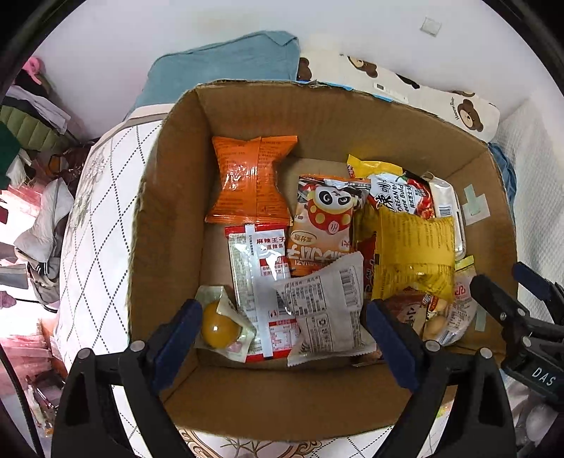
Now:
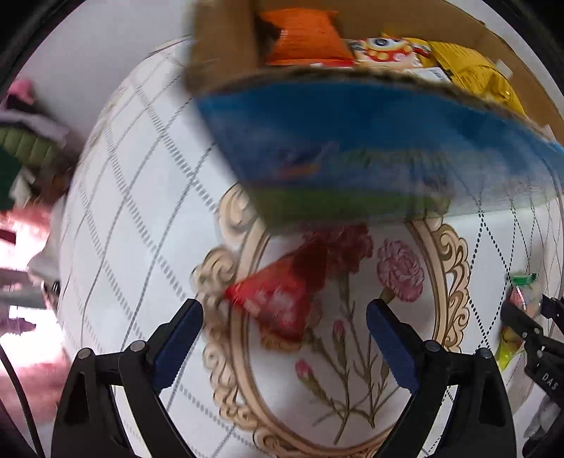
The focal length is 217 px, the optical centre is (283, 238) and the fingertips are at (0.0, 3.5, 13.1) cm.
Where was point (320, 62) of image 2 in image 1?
[252, 224]
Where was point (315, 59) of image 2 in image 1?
[249, 217]
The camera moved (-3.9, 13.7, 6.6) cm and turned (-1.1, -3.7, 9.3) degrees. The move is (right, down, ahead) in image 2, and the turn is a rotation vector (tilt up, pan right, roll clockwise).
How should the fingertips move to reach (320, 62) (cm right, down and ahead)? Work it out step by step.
Match in image 1: (252, 224)
Lens distortion: too large to triangulate
Estimated depth ≈ 13.6 cm
Right of the camera ≈ 3.1 cm
Down from the camera ≈ -14.9 cm
Offset = (right, down, depth) - fingertips = (3.1, -14.9, 13.6) - (0.0, 3.5, 13.1) = (3.1, -18.4, 0.5) cm
Between the fingers? no
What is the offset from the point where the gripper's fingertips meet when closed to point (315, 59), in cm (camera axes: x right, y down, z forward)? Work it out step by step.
Match in image 1: (249, 217)
Lens distortion: too large to triangulate
Estimated depth ≈ 13.7 cm
Right of the camera ≈ 2.8 cm
Down from the camera ≈ -15.5 cm
Offset = (right, down, depth) - fingertips = (2.8, -15.5, 13.7) - (0.0, 3.5, 13.1) = (2.8, -19.0, 0.6) cm
Between the fingers? no
